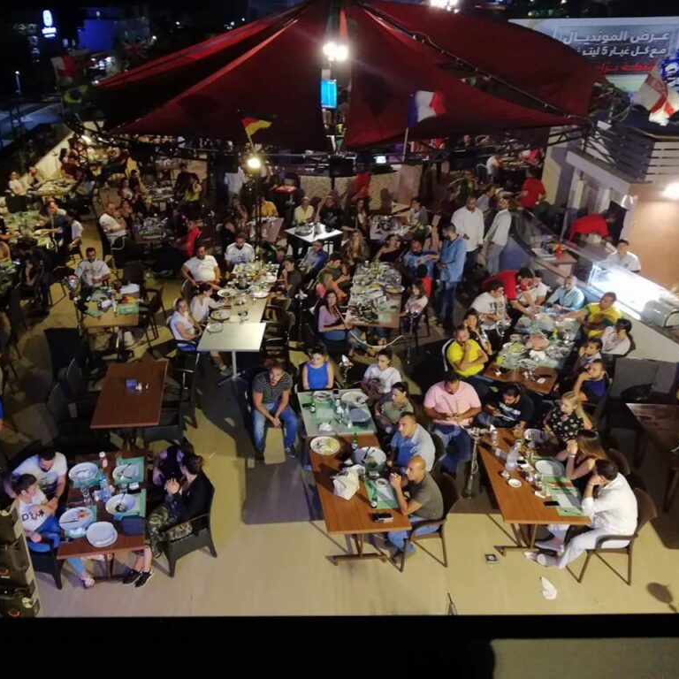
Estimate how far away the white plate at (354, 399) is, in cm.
724.6
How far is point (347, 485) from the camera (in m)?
5.859
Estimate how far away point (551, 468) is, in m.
6.164
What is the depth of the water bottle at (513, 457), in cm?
616.8
